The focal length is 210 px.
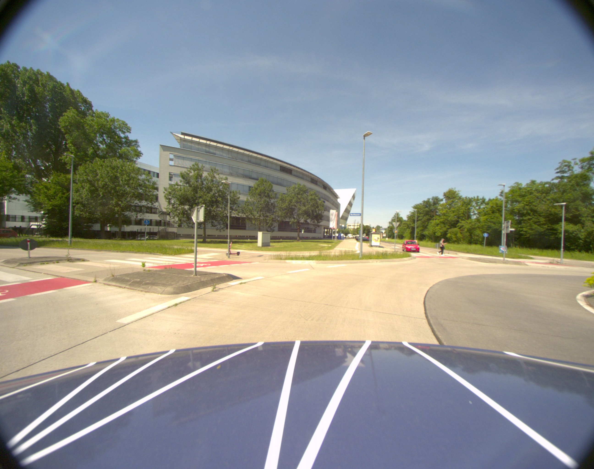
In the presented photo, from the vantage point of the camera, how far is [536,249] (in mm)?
32041

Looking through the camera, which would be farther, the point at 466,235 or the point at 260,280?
the point at 466,235

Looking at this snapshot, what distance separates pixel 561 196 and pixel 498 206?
398 inches

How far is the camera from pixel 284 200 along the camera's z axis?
40.4 meters

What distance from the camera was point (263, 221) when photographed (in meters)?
38.2

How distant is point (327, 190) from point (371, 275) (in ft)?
208

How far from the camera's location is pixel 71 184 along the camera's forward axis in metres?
34.4

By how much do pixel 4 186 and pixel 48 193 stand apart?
13.8 ft

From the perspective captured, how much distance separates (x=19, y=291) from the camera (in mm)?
5984

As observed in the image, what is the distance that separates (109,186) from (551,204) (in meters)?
63.5

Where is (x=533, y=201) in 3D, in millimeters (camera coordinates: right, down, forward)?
(36995, -5566, 32824)

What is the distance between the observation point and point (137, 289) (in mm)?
5838

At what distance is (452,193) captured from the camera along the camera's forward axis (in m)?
61.0

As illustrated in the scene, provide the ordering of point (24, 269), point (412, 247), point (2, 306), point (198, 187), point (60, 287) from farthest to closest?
point (198, 187) > point (412, 247) > point (24, 269) > point (60, 287) > point (2, 306)

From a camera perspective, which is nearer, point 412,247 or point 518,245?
point 412,247

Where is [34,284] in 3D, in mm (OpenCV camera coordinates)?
(-8530, 1540, 6736)

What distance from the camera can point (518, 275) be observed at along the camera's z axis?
432 inches

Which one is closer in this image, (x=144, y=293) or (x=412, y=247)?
(x=144, y=293)

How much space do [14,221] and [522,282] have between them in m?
107

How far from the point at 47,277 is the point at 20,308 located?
394cm

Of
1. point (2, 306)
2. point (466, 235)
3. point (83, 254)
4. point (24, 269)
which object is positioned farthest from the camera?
point (466, 235)

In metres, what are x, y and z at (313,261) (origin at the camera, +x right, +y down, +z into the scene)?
(1.02, 1.61, 13.67)

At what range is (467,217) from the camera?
5434 cm
